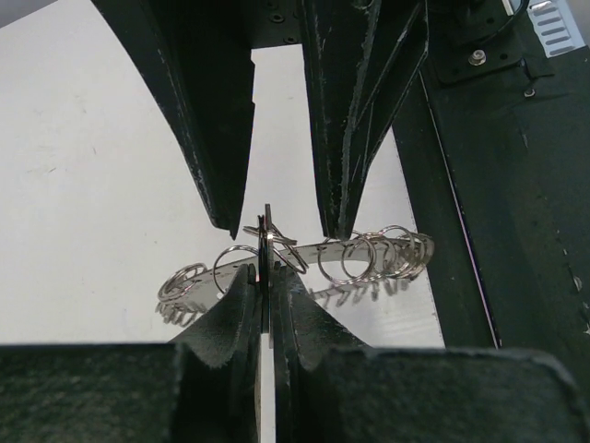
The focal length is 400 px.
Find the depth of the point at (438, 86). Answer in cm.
37.5
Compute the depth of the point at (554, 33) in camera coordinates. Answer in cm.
35.4
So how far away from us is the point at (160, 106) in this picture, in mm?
132
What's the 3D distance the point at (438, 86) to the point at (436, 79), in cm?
0.7
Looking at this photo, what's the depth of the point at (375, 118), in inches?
5.5
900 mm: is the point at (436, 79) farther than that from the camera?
Nope.
